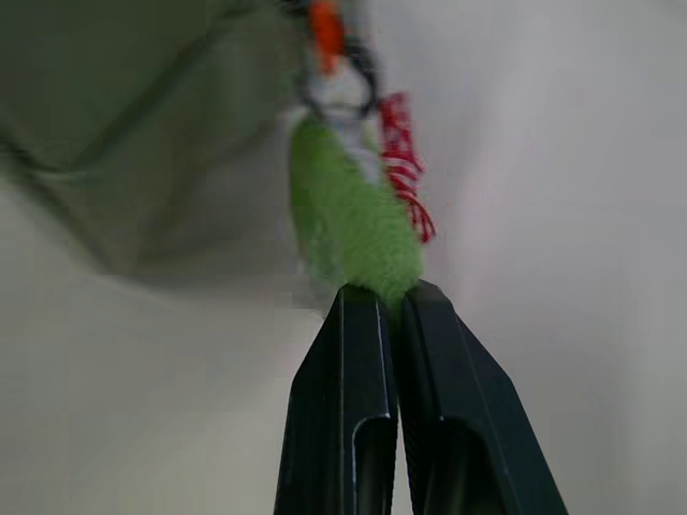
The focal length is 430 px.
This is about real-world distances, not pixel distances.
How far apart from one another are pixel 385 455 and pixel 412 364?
0.014 meters

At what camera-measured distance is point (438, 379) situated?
0.062 metres

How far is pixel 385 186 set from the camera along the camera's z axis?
9.4cm

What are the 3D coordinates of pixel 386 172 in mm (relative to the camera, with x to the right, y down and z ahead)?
(11, -20, 99)

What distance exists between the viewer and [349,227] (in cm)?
9.0

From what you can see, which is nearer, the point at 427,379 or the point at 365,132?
the point at 427,379

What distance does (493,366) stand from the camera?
0.215ft

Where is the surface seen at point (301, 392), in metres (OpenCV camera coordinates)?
(-0.006, 0.020, 0.063)

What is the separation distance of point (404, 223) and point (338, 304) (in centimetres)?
2.4

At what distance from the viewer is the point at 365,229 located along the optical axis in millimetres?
87

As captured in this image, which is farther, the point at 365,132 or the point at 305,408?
the point at 365,132

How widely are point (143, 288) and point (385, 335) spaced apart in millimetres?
88

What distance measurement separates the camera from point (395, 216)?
0.089 m

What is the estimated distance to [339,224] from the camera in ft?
0.303

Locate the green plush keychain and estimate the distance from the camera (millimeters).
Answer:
(350, 220), 90 millimeters

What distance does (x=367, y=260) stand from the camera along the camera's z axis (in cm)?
8.4
